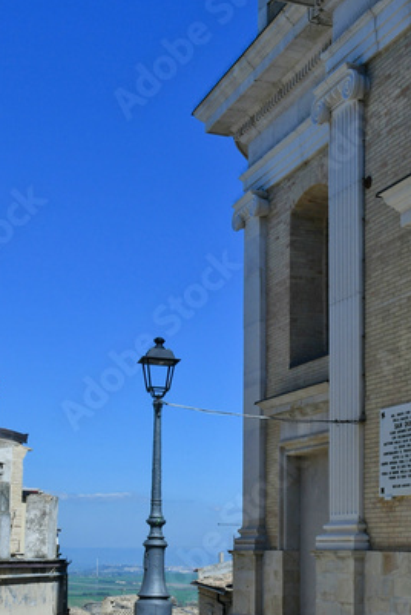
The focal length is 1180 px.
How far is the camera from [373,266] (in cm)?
1324

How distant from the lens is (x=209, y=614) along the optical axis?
22726 millimetres

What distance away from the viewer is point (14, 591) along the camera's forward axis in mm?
22682

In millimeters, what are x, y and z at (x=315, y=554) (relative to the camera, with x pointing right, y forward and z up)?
(1282, 13593, -2885)

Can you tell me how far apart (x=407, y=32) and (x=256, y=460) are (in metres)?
7.58

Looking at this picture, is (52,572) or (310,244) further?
(52,572)

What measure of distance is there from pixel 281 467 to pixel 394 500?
16.7ft

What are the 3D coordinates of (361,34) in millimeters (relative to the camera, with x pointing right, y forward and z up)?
(1825, 13752, 3186)

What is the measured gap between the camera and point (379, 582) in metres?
12.3

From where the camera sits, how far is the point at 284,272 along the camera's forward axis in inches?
691

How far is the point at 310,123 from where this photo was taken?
16263 millimetres

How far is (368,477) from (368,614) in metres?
1.47

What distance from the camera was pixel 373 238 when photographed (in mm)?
13285

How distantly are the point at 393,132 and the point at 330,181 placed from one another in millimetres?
1637

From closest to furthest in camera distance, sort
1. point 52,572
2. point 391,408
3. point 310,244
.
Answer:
1. point 391,408
2. point 310,244
3. point 52,572

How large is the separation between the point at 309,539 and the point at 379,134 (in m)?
6.29

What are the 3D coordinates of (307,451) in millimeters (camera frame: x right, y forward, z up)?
(1449, 16555, -2045)

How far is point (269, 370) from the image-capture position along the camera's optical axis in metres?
18.0

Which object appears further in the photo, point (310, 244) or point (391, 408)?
point (310, 244)

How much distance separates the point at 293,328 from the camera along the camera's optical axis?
17.3 metres

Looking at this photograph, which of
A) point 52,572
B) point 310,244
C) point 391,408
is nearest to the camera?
point 391,408

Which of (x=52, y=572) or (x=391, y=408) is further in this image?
(x=52, y=572)

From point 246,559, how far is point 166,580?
616 cm
